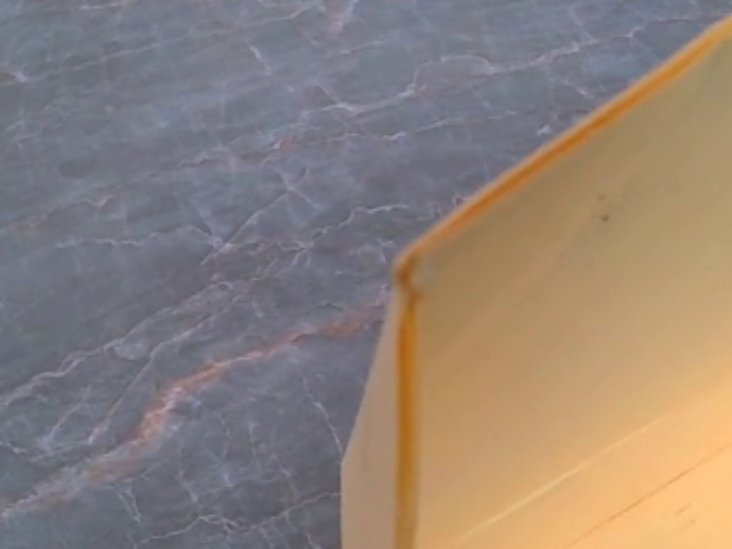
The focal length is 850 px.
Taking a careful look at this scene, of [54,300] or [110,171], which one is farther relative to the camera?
[110,171]

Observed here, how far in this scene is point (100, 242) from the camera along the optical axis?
0.945ft

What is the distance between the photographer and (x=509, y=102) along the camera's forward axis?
12.69 inches

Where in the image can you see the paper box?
(705, 265)

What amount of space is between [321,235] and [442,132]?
0.065 metres

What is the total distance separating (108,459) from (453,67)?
201 millimetres

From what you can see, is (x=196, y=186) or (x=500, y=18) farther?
(x=500, y=18)

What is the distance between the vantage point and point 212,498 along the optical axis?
0.222 metres

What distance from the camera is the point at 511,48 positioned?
34.4cm

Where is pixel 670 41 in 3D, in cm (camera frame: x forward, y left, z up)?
(34.0, -12.0, 9.2)

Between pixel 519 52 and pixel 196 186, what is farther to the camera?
pixel 519 52

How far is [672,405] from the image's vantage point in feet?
0.547

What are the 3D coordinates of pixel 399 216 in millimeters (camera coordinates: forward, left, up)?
(287, -11, 19)

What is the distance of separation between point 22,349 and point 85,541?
7.2 cm

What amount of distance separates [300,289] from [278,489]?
70mm

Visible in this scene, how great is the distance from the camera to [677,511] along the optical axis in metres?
0.189

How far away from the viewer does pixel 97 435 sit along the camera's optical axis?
23.7 cm

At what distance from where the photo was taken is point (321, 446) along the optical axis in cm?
23.0
